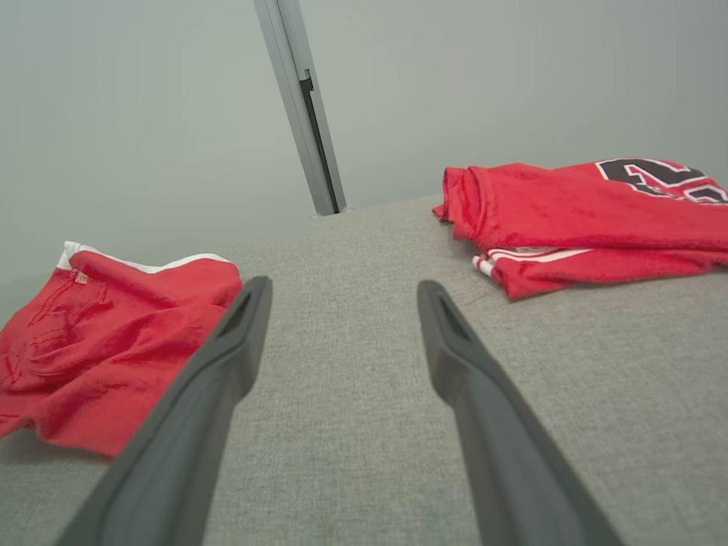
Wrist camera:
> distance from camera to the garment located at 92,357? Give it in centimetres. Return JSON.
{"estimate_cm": 21}
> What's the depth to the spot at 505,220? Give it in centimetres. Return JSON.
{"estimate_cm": 29}
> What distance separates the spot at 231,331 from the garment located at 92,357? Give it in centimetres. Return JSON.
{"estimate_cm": 18}
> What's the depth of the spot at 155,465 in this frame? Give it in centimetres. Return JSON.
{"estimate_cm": 6}
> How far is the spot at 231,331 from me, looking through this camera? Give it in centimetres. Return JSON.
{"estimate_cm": 8}
